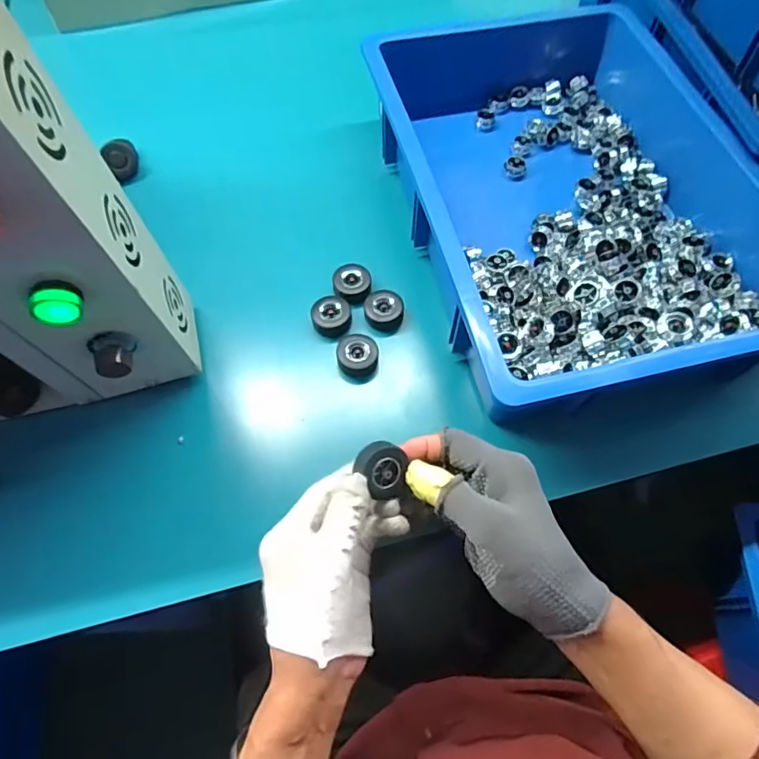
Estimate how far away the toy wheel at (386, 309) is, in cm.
47.9
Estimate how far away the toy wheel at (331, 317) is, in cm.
47.1
